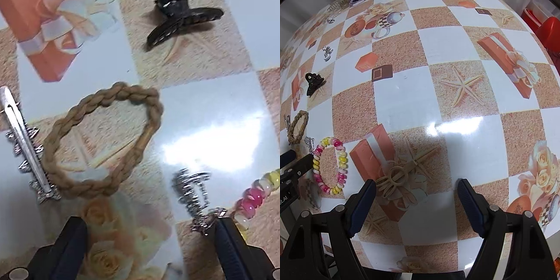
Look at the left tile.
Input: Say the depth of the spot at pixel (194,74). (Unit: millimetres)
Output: It's roughly 137 millimetres from the lens.
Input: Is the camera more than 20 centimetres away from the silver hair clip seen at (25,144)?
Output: No
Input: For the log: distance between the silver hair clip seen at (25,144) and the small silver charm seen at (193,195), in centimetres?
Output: Approximately 8.7 centimetres.
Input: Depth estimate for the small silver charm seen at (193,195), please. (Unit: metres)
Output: I'd say 0.126 metres.
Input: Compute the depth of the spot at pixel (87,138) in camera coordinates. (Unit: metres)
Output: About 0.131 metres from the camera.
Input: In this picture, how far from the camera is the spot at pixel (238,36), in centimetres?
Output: It's 14.1 centimetres away.
